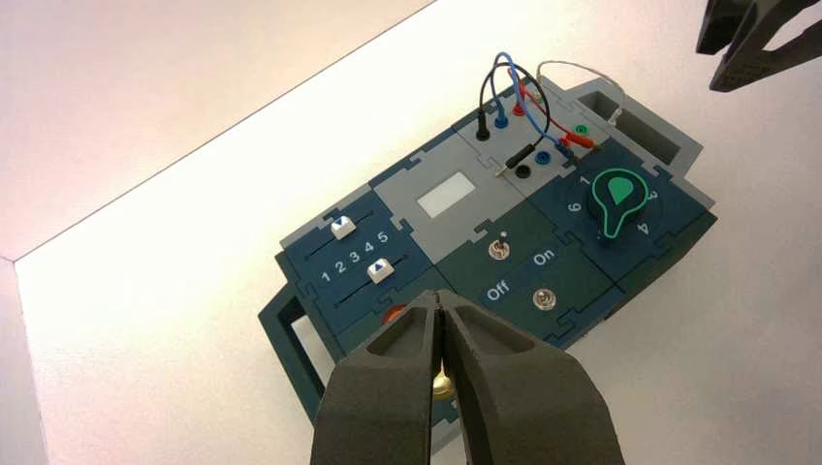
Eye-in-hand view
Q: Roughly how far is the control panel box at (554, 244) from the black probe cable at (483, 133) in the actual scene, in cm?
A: 12.8
